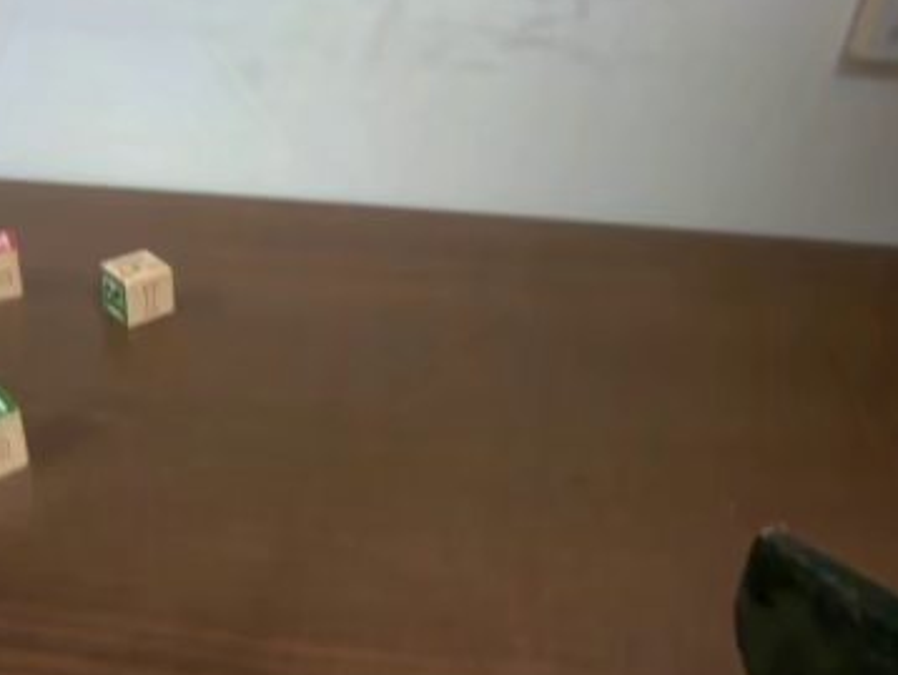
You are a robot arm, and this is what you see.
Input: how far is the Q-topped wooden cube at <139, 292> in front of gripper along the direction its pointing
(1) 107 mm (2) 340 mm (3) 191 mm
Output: 2
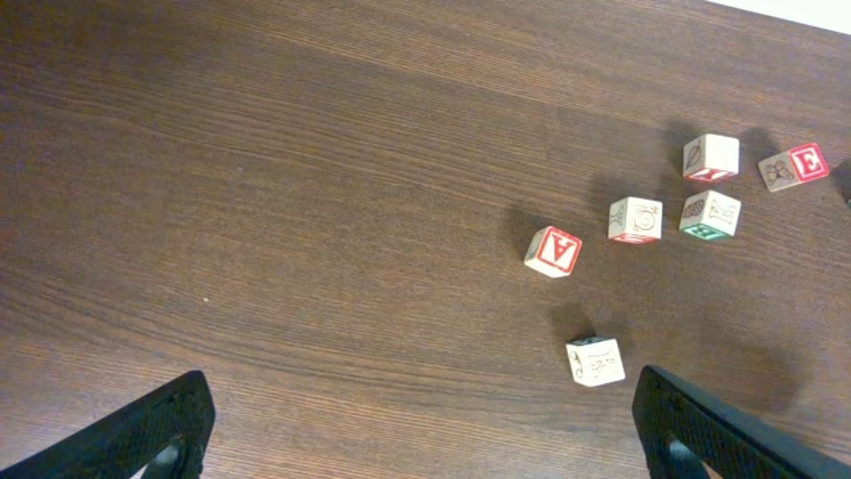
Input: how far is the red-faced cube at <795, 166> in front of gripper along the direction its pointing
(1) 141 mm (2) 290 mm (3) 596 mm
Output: 2
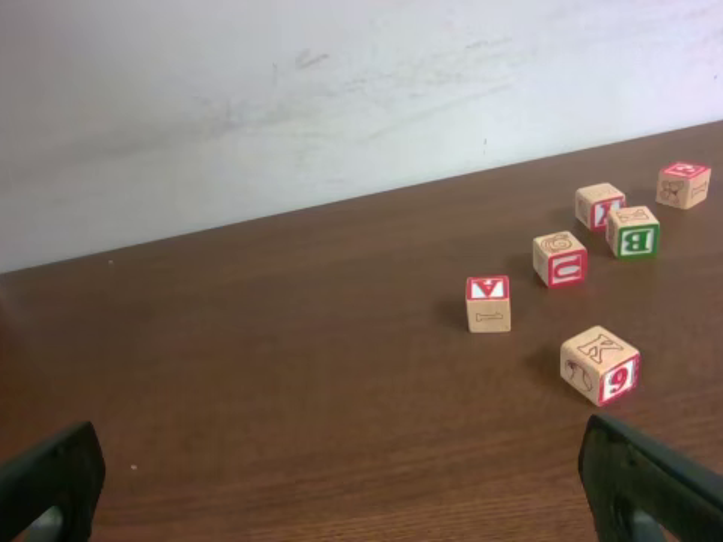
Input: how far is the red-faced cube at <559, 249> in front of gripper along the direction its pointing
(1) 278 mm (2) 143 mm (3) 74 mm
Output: 1
